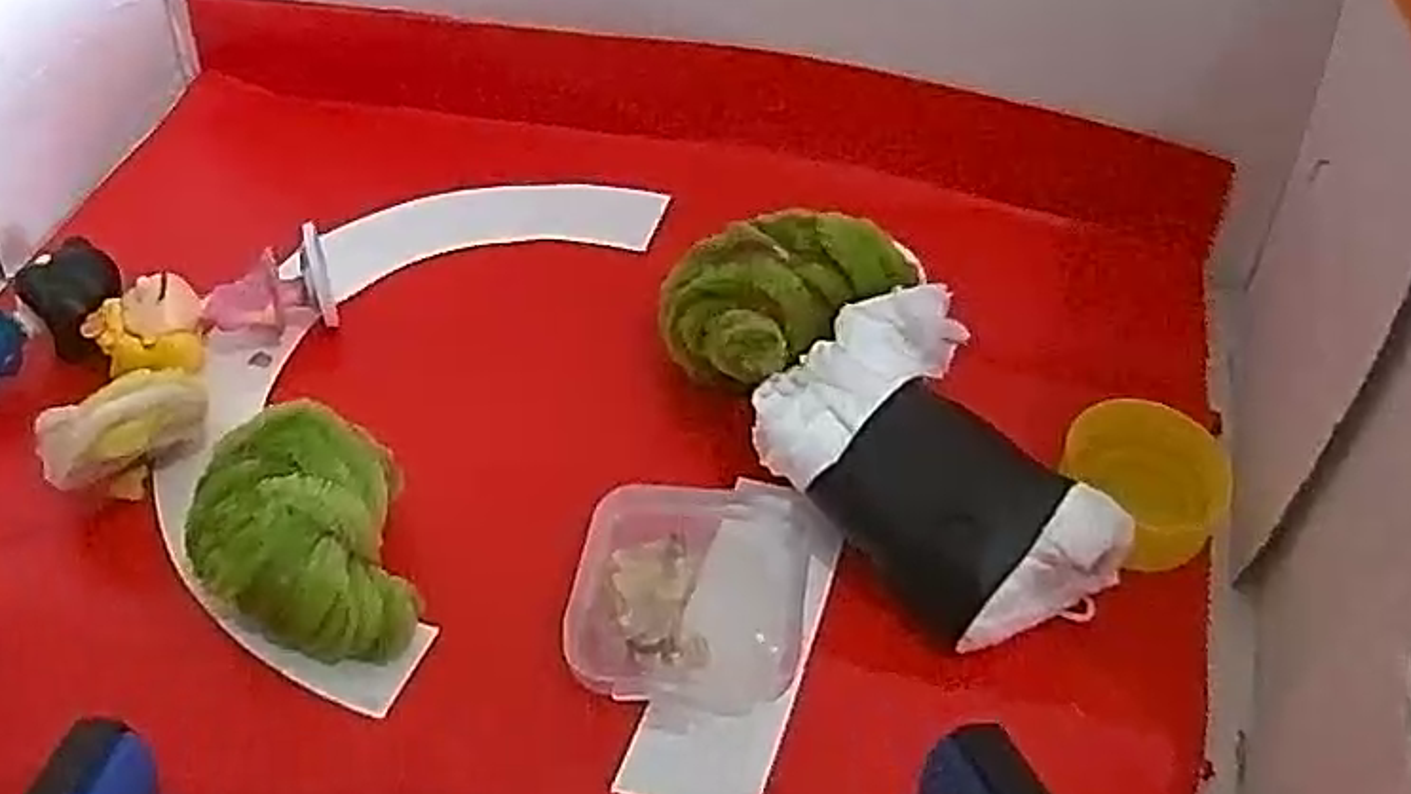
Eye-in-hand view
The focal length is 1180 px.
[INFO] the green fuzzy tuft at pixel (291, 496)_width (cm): 4
